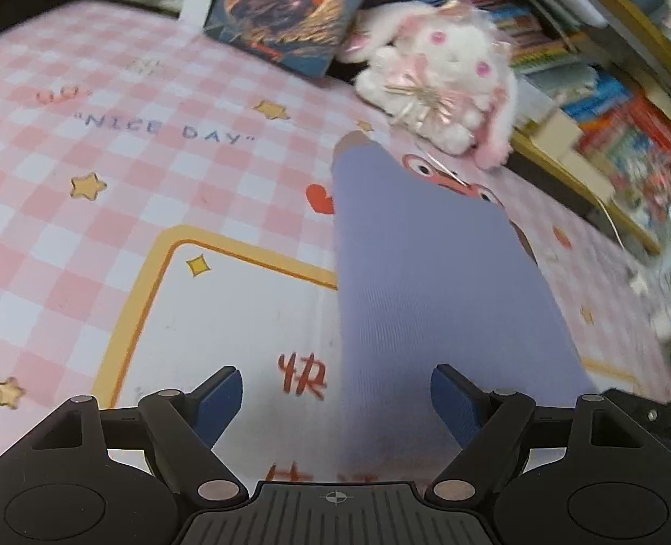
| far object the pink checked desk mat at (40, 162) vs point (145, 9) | Point (145, 9) |
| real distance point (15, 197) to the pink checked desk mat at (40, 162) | 4 cm |
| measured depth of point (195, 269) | 22 cm |
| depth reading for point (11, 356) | 14 cm |
